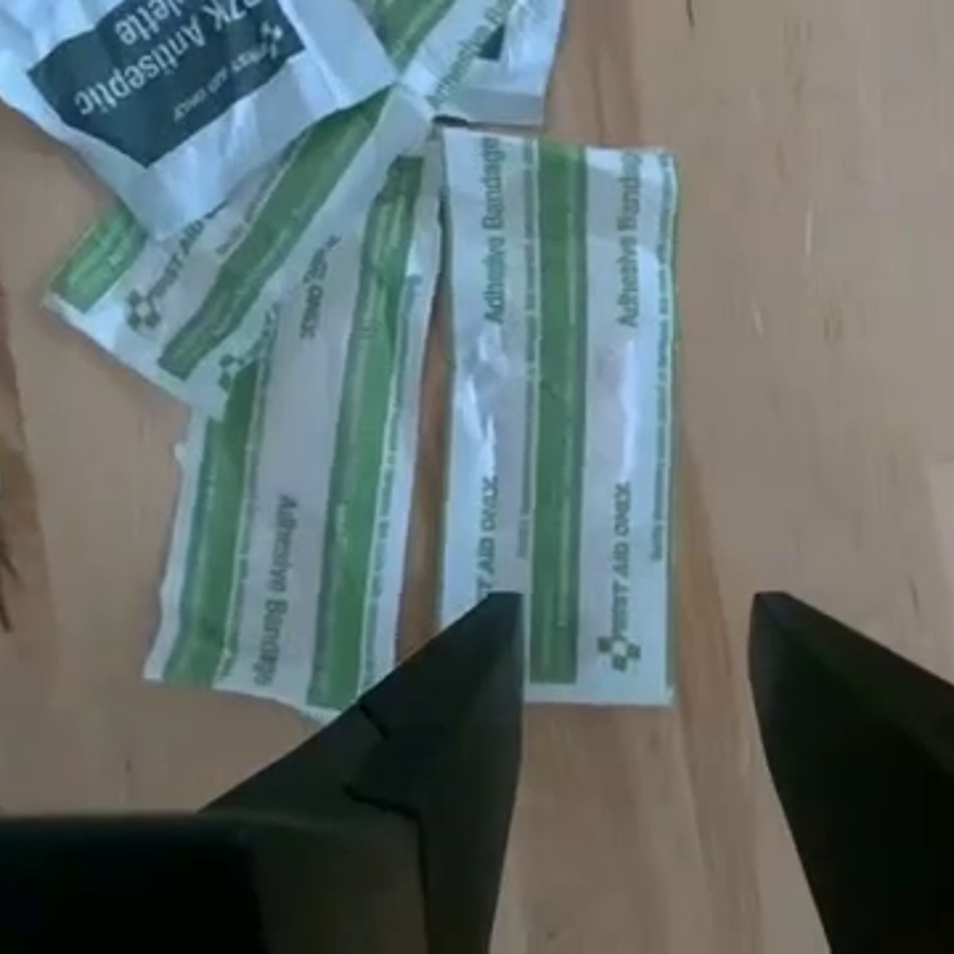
Input: Tell me how wide the green-white strip packet at (560, 494) is. I need it in meters. Round it.
Output: The real-world width of the green-white strip packet at (560, 494) is close to 0.03 m.
Input: The green-white strip packet at (560, 494) length (meters)? Round it.
Output: The longest side of the green-white strip packet at (560, 494) is approximately 0.08 m.
Input: depth from camera for the green-white strip packet at (560, 494)
I need it in meters. Round it.
Output: Measured from the camera, the green-white strip packet at (560, 494) is 0.13 m away.
Input: Where along the depth axis is the green-striped strip at (560, 427), counting from the camera (meters)? Round it.
Output: The estimated depth of the green-striped strip at (560, 427) from the camera is 0.13 m.
